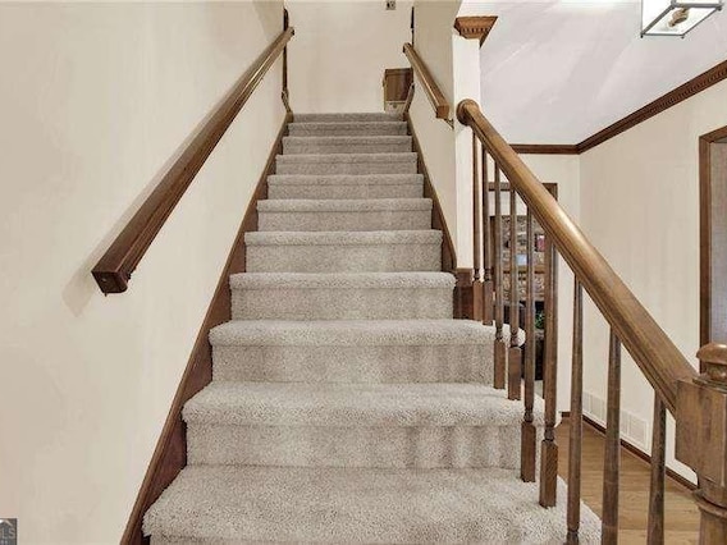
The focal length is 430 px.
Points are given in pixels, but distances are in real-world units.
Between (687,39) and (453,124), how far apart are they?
5.26 ft

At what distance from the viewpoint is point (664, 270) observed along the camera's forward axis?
3.26m

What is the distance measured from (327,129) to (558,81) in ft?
5.46

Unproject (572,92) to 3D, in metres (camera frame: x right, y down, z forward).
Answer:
(1.49, -1.28, 3.11)

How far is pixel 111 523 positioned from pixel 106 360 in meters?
0.39

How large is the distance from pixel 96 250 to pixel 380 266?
1.37m

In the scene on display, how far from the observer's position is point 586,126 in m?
3.78

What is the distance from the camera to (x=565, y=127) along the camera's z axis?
3823 millimetres

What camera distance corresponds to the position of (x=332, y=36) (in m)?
4.70

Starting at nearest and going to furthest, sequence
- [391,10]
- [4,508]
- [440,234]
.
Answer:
[4,508] → [440,234] → [391,10]

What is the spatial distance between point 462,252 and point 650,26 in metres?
1.20

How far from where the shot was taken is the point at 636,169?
140 inches

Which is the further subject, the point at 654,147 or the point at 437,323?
the point at 654,147

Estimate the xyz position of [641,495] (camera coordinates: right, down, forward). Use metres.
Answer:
(1.84, 1.48, 2.90)

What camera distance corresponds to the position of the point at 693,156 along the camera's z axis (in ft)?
9.84

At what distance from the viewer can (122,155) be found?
1028 millimetres

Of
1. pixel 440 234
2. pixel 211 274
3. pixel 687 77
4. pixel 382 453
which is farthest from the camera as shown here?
pixel 687 77

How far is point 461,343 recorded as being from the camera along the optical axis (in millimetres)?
1579

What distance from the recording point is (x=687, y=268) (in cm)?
305

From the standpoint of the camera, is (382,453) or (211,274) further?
(211,274)

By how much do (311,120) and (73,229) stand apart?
2958mm

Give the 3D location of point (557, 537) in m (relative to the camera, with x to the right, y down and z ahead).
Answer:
(0.47, 0.64, 1.06)

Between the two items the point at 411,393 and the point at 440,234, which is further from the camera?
the point at 440,234
